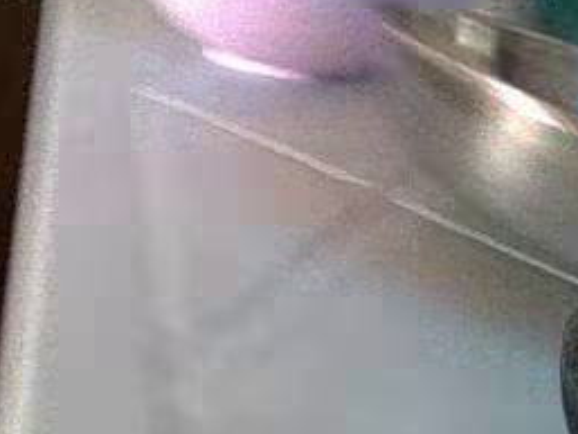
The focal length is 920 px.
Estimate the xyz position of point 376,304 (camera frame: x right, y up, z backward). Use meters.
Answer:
(0.020, -0.020, -0.209)

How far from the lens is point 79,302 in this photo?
0.20 m

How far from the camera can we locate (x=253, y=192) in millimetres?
252

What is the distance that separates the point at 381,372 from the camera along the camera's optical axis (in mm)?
186

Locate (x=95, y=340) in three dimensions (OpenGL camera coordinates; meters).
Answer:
(-0.040, -0.025, -0.184)

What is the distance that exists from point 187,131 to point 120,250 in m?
0.08

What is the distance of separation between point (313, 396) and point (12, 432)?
0.06 metres

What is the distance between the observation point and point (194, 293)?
0.20m

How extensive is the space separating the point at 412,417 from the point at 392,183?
4.03 inches

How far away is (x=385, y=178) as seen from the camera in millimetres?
267

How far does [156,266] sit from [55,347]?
39 mm

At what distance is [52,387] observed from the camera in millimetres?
170

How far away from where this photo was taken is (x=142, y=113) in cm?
29.3

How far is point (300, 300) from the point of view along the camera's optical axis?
0.21 meters

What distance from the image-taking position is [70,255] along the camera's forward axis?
21.3 cm

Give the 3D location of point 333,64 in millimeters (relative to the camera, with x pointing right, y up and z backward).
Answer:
(15, 51, -312)

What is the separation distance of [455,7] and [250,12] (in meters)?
0.07
